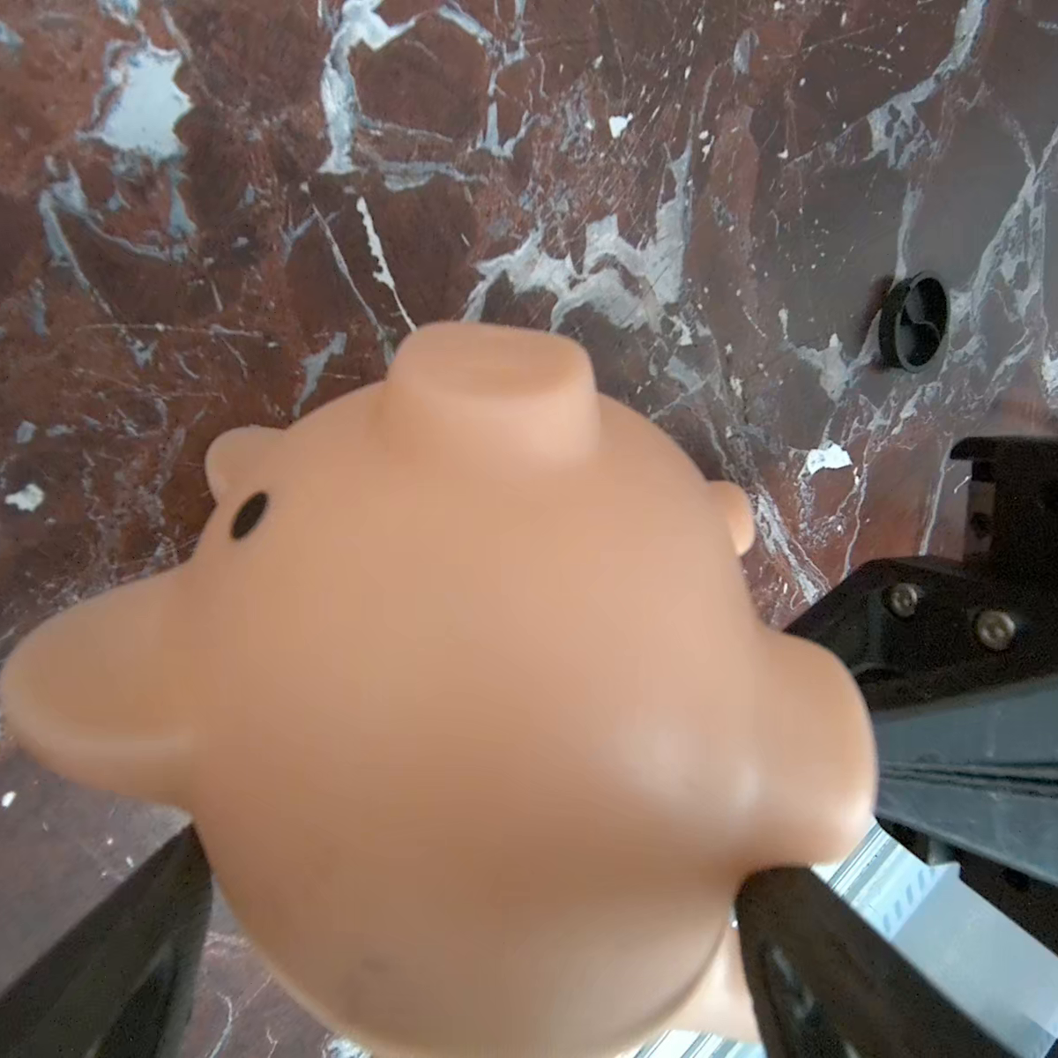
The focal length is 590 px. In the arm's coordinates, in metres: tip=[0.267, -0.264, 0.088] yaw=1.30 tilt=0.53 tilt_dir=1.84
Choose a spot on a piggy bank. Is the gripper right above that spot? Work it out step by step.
Piggy bank: pixel (476, 718)
Going straight down, the gripper lands at: (471, 863)
Offset right in the image ≈ -0.010 m
Offset up in the image ≈ 0.035 m
Image right, in the arm's axes = (cos(yaw), sin(yaw)) = (cos(1.30), sin(1.30)) = (0.267, 0.964)
Image up, in the arm's axes = (-sin(yaw), cos(yaw)) = (-0.964, 0.267)
Move = offset right × image right + offset up × image up = -0.010 × (0.267, 0.964) + 0.035 × (-0.964, 0.267) = (-0.036, 0.000) m
Goal = tip + move = (0.267, -0.264) + (-0.036, 0.000) = (0.231, -0.264) m
Distance to move = √((-0.036)² + 0.000²) = 0.036 m
Lined up (within 0.02 m)? 0.036 ≥ 0.02, so no
